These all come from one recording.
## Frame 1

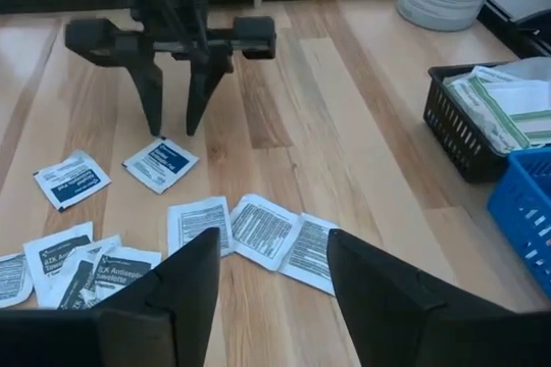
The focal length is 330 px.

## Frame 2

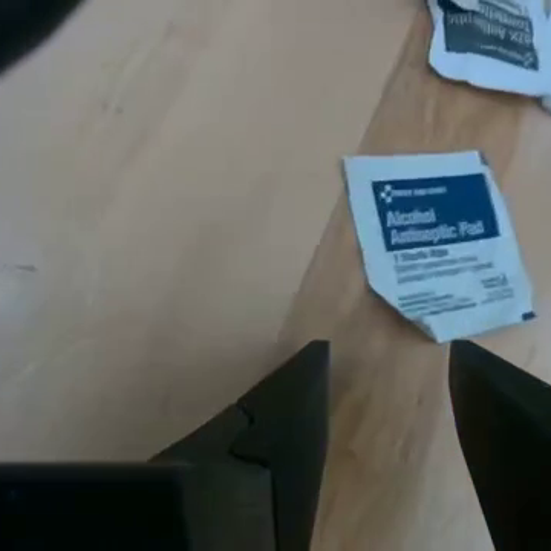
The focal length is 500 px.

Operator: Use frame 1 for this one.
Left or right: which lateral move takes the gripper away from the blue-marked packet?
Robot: Right.
